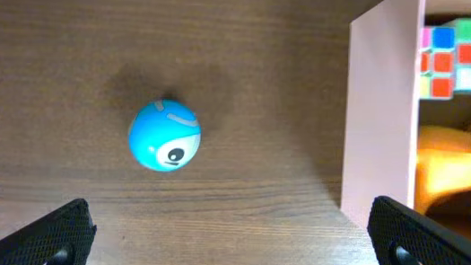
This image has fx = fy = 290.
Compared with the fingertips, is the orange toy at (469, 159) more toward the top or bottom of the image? The orange toy at (469, 159) is nearer the top of the image than the fingertips.
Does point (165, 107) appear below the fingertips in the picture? Nope.
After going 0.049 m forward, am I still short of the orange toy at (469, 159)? yep
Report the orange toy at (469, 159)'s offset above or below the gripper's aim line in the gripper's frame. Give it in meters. It's 0.058 m down.
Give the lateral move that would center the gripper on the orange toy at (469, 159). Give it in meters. Estimate: 0.179 m to the right.
